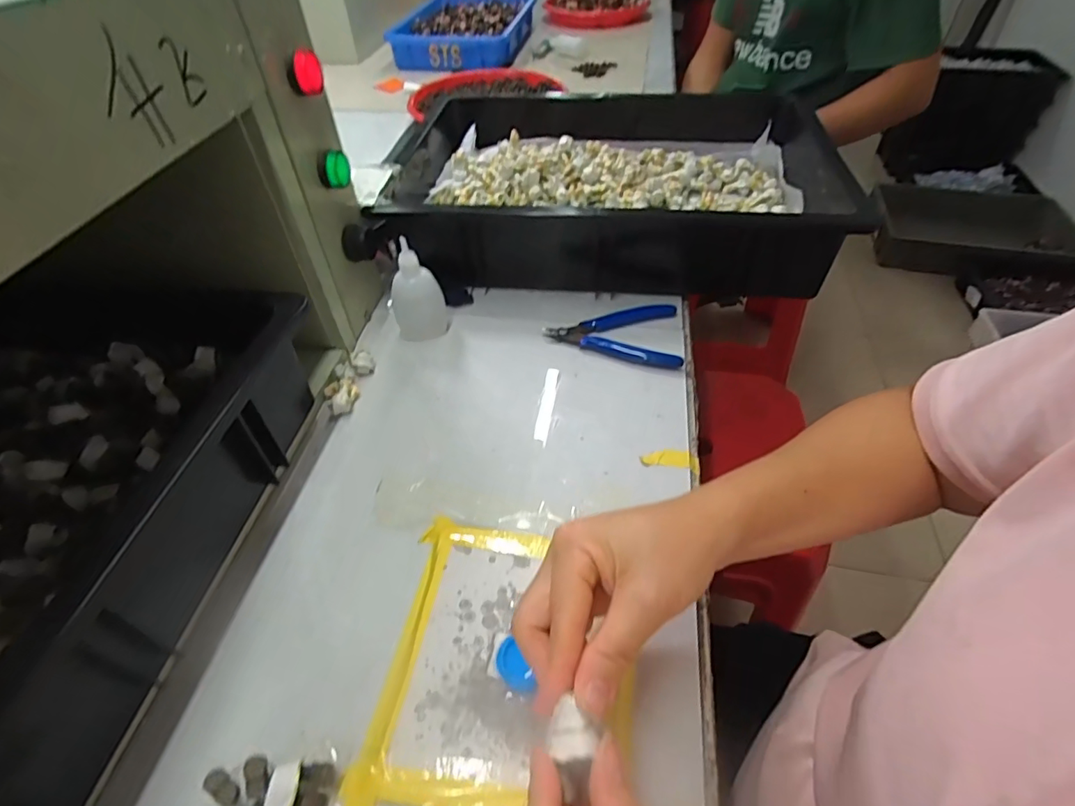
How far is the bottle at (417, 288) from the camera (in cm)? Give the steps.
Edge pixels: (400, 236), (431, 339)
Actual size parallel to the image plane: about 9.8 cm
Size in pixels = sqrt((431 - 400)^2 + (339 - 236)^2) = 108 px
Focal length: about 530 px
Distance = focal length * actual size / size in pixels = 530 * 9.8 / 108 = 48.1 cm
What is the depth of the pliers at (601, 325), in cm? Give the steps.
Edge pixels: (544, 331), (683, 365)
Actual size parallel to the image plane: about 13.1 cm
Size in pixels = sqrt((683 - 544)^2 + (365 - 331)^2) = 143 px
Distance = focal length * actual size / size in pixels = 530 * 13.1 / 143 = 48.6 cm
